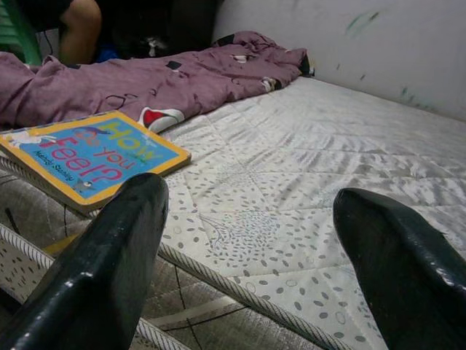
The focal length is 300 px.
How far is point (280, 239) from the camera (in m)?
0.33
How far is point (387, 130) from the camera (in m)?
0.85
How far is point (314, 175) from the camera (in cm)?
49.2
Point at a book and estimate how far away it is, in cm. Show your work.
Position in the image: (87, 152)
Edges: (24, 177), (181, 148)
Span in pixels = sqrt((181 - 24)**2 + (177 - 148)**2) = 160 px
Actual span ~ 20.5 cm
Distance = focal length * actual span / span in pixels = 300 * 20.5 / 160 = 38.4 cm
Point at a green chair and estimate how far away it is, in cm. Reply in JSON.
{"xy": [15, 28], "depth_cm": 100.6}
